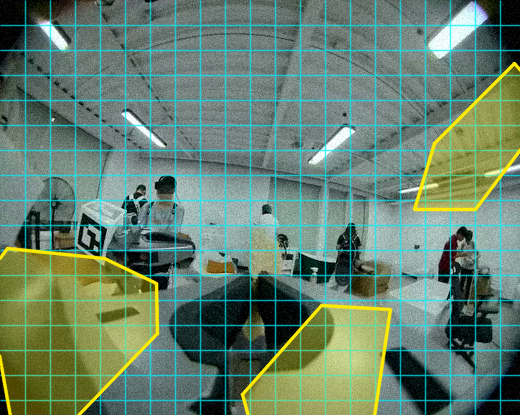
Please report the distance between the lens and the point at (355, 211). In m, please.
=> approx. 3.80 metres
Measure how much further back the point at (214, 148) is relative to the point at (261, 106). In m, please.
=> approx. 1.36 metres
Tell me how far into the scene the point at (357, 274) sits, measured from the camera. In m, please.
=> approx. 2.26 metres
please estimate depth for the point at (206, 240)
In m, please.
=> approx. 2.82 metres
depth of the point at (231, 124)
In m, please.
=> approx. 2.02 metres
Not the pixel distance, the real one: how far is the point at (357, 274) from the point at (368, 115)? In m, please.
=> approx. 3.01 metres
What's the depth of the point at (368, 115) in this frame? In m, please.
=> approx. 1.28 metres
